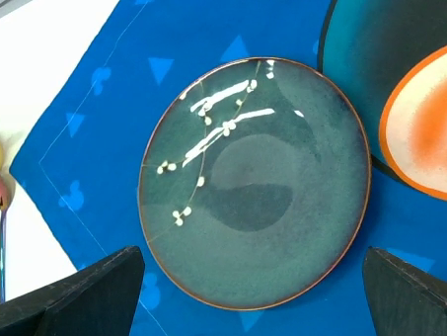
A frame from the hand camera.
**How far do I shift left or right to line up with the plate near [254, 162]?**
0.002m to the right

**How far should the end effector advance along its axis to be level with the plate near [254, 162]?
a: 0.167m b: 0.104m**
a

